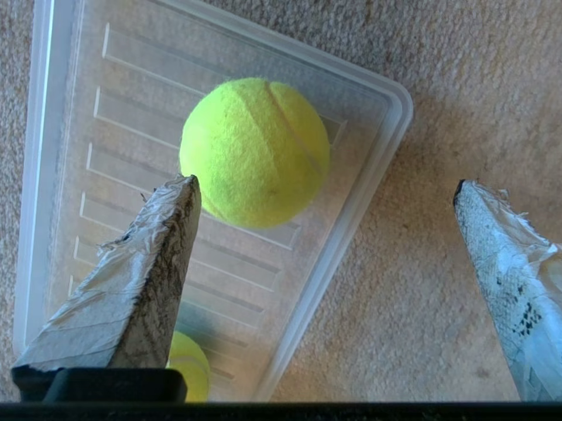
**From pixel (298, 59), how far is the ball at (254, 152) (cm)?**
7

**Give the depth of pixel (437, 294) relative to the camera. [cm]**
22

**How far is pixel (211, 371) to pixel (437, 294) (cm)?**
17

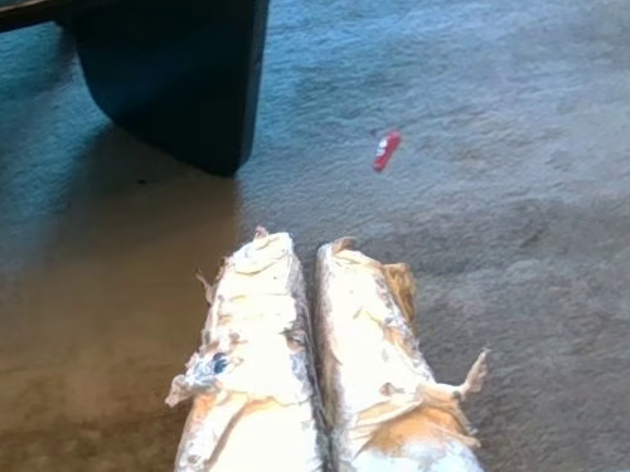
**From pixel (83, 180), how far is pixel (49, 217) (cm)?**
7

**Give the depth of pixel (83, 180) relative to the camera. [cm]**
97

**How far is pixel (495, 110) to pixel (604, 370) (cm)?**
38

